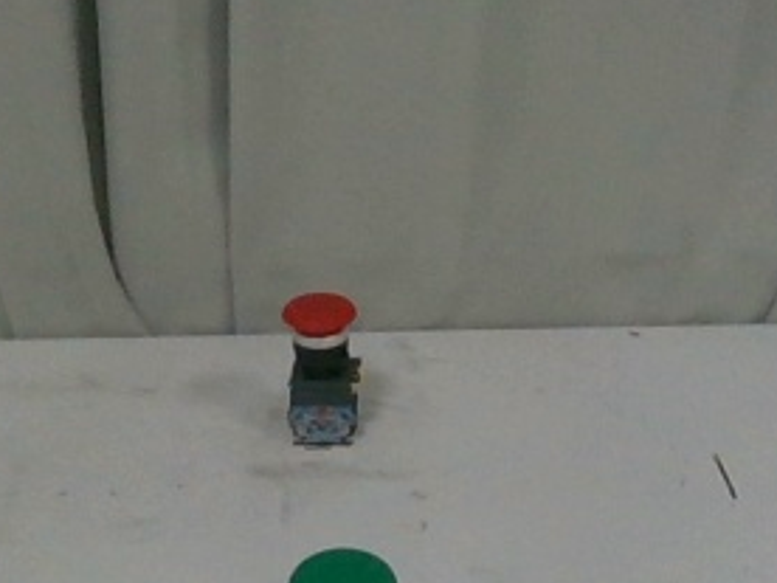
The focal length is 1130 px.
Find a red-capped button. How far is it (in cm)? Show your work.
Position in the image: (313, 314)
Edge pixels: (282, 315), (356, 315)
Size in the image = 356 − 282 = 74 px
Physical size ≈ 3.8 cm
Depth = focal length × physical size ÷ size in the image = 1130 × 3.8 ÷ 74 = 58.0 cm
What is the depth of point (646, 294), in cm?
69.5
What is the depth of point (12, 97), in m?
0.608
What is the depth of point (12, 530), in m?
0.555
